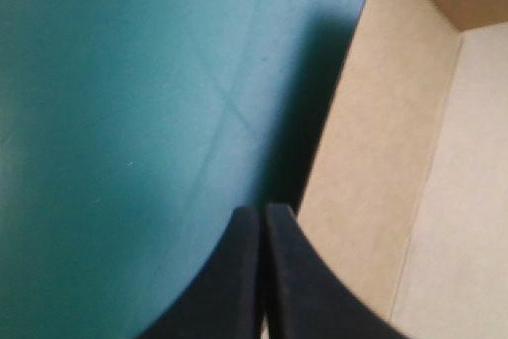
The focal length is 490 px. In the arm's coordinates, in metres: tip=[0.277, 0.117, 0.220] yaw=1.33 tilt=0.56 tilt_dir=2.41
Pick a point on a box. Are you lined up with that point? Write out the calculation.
Box: at (441, 206)
Where the gripper would land: (182, 207)
Gap right in the image ~ 0.159 m
Gap up in the image ~ -0.006 m
Image right, in the arm's axes = (cos(yaw), sin(yaw)) = (cos(1.33), sin(1.33)) = (0.238, 0.971)
Image up, in the arm's axes = (-sin(yaw), cos(yaw)) = (-0.971, 0.238)
Move = gap right * image right + gap up * image up = 0.159 * (0.238, 0.971) + (-0.006) * (-0.971, 0.238) = (0.044, 0.153) m
Goal = tip + move = (0.277, 0.117) + (0.044, 0.153) = (0.321, 0.270) m
Length of the move = sqrt(0.044**2 + 0.153**2) = 0.159 m
Lined up (within 0.02 m)? 0.159 >= 0.02, so no
